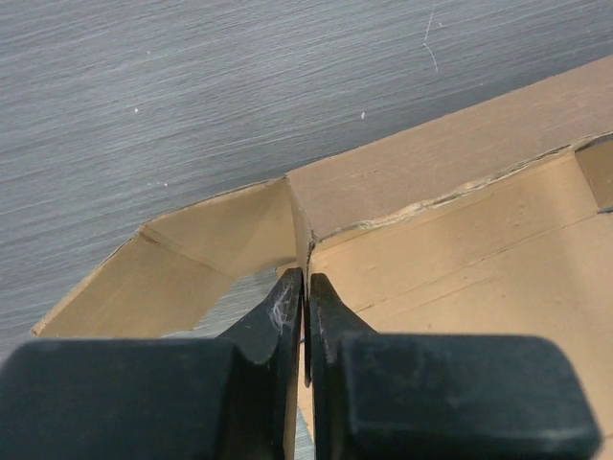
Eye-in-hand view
Tell me how far into the scene point (520, 84) sits, measured from the camera.
Answer:
about 0.338 m
Point (375, 117) — depth?
Answer:
about 0.334 m
how far between point (449, 318) and point (492, 44)
Answer:
about 0.251 m
Please report the distance between the lens and point (492, 44).
Answer:
about 0.339 m
From this vantage point, how far off is point (449, 318)?
Answer:
about 0.321 m
Estimate the true distance between point (520, 84) and point (153, 67).
Answer:
about 0.332 m
Determine the distance from point (375, 117) to point (69, 231).
Answer:
about 0.288 m
How far into the scene is point (232, 34), counting from the camera?
Answer:
about 0.337 m
